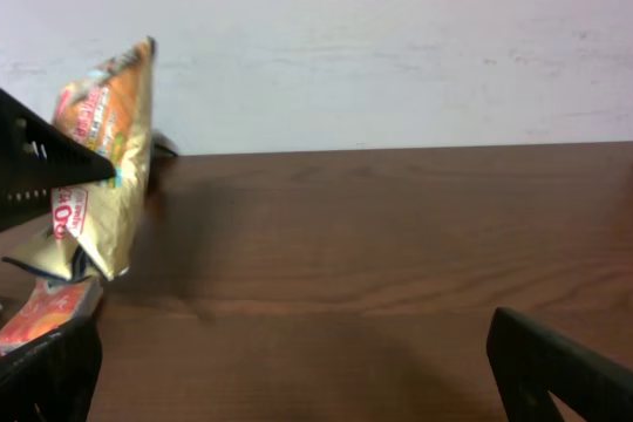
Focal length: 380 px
Question: How much do the fingers need to go left or right to get in line with the yellow snack bag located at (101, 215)?
1) 13 cm right
2) 13 cm left
Answer: 2

Question: How much does the wrist need to advance for the fingertips to be even with the yellow snack bag?
1) 33 cm
2) 16 cm
Answer: 2

